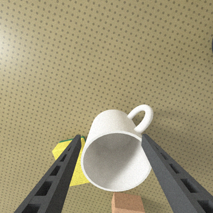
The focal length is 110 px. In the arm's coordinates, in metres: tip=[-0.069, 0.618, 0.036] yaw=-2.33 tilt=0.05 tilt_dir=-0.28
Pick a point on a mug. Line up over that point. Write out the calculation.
Mug: at (117, 150)
Spot straight below the gripper: (111, 132)
Error right in the picture ~ 0.016 m
Error up in the picture ~ -0.082 m
Picture right, in the arm's axes = (cos(yaw), sin(yaw)) = (cos(-2.33), sin(-2.33)) = (-0.688, -0.725)
Picture up, in the arm's axes = (-sin(yaw), cos(yaw)) = (0.725, -0.688)
Move = error right * picture right + error up * picture up = 0.016 * (-0.688, -0.725) + (-0.082) * (0.725, -0.688) = (-0.070, 0.045) m
Target = tip + move = (-0.069, 0.618) + (-0.070, 0.045) = (-0.139, 0.663) m
Length of the move = sqrt((-0.070)**2 + 0.045**2) = 0.083 m
Lined up before moving (within 0.02 m)? 0.083 >= 0.02, so no
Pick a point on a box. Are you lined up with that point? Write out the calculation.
Box: at (126, 203)
Spot straight below the gripper: (111, 132)
Error right in the picture ~ 0.039 m
Error up in the picture ~ -0.208 m
Picture right, in the arm's axes = (cos(yaw), sin(yaw)) = (cos(-2.33), sin(-2.33)) = (-0.688, -0.725)
Picture up, in the arm's axes = (-sin(yaw), cos(yaw)) = (0.725, -0.688)
Move = error right * picture right + error up * picture up = 0.039 * (-0.688, -0.725) + (-0.208) * (0.725, -0.688) = (-0.178, 0.115) m
Target = tip + move = (-0.069, 0.618) + (-0.178, 0.115) = (-0.247, 0.733) m
Length of the move = sqrt((-0.178)**2 + 0.115**2) = 0.212 m
Lined up (within 0.02 m)? 0.212 >= 0.02, so no
